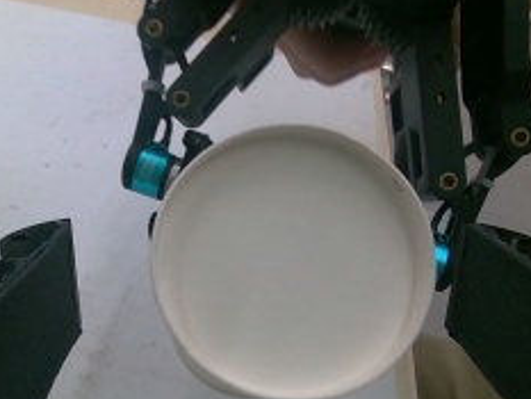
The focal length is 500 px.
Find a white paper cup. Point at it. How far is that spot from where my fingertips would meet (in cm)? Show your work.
Where the fingertips would meet: pixel (261, 276), depth ≈ 11.4 cm
White paper cup: pixel (295, 267), depth ≈ 9.1 cm
Forward = object depth − fingertip depth = 9.1 − 11.4 = -2.3 cm
Right of the fingertips ≈ 0.4 cm
Down from the fingertips ≈ -0.3 cm
Distance = √(forward² + right² + down²) = √((-2.3)² + 0.4² + (-0.3)²) = 2.4 cm
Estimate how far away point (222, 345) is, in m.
0.086
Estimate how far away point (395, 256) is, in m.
0.091
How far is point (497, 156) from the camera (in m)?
0.143
